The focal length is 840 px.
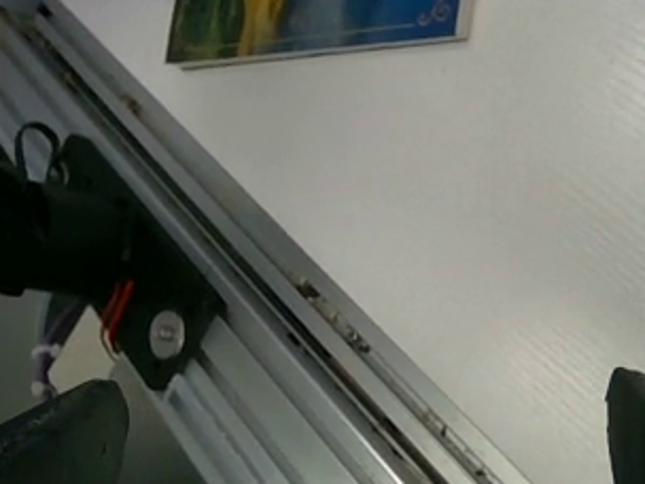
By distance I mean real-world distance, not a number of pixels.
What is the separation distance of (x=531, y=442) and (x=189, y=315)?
210mm

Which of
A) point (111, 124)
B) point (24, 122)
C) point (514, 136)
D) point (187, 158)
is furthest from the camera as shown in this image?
point (24, 122)

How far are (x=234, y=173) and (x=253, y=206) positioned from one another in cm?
2.5

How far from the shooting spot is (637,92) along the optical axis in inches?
12.30

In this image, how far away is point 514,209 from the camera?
0.340m

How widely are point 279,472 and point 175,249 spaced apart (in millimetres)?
142

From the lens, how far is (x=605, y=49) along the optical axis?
325 millimetres

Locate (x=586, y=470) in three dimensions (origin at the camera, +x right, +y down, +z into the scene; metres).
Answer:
(0.098, 0.084, 0.299)

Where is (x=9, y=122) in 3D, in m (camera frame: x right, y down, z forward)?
(-0.228, -0.087, 0.637)

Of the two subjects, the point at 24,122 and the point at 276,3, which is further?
the point at 24,122

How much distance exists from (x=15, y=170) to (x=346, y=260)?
17.9 centimetres

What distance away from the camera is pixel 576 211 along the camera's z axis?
32.1 cm

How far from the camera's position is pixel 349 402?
38.7 centimetres

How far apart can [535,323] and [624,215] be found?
0.177 feet

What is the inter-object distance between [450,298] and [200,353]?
163 millimetres

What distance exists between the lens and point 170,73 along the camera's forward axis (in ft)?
1.705

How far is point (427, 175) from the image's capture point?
0.373 m

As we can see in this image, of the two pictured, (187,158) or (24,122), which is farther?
(24,122)

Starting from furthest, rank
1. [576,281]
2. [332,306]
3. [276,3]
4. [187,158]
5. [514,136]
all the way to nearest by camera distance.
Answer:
[187,158], [276,3], [332,306], [514,136], [576,281]

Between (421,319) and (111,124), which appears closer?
(421,319)

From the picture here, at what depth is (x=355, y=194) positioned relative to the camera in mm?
400

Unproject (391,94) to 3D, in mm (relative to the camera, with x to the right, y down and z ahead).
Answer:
(33, -69, 396)

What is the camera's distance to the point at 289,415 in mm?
405
